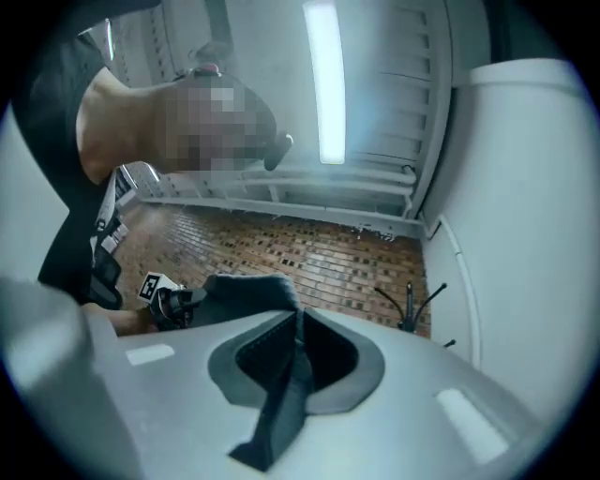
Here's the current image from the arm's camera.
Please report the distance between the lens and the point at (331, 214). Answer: ~154.5 cm
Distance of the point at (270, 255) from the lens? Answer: ~122.9 cm
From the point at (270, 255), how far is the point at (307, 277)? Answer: ~40.3 cm
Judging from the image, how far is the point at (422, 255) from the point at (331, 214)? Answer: ~99.6 cm
